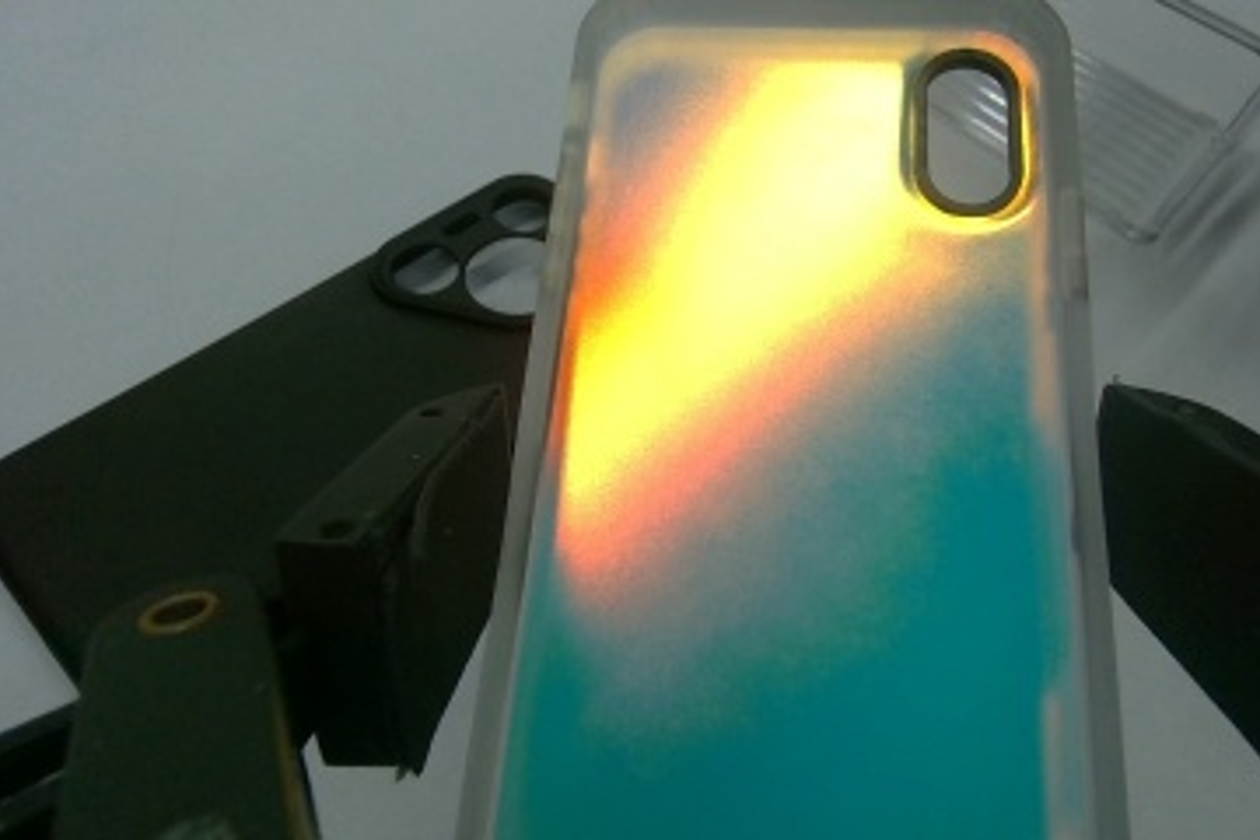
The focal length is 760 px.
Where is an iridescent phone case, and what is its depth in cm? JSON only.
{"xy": [796, 656], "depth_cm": 7.9}
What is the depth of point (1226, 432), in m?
0.080
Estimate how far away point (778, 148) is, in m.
0.097
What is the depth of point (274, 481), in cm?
17.5
